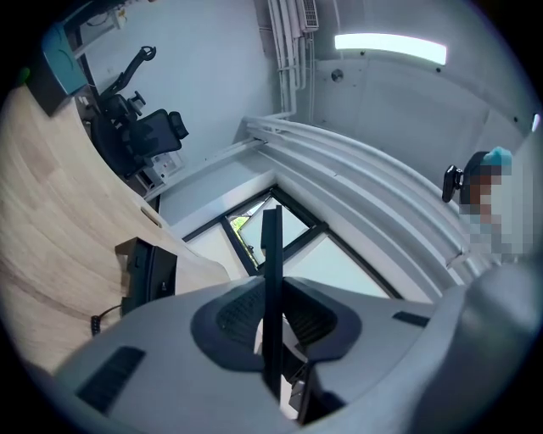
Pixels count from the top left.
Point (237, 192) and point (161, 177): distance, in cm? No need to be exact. 105 centimeters.
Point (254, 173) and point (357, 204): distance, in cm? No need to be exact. 124 centimeters.
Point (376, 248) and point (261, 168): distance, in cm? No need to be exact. 155 centimeters.
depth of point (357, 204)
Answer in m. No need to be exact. 1.08 meters.
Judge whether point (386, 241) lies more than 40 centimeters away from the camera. Yes.
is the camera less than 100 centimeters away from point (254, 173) No.
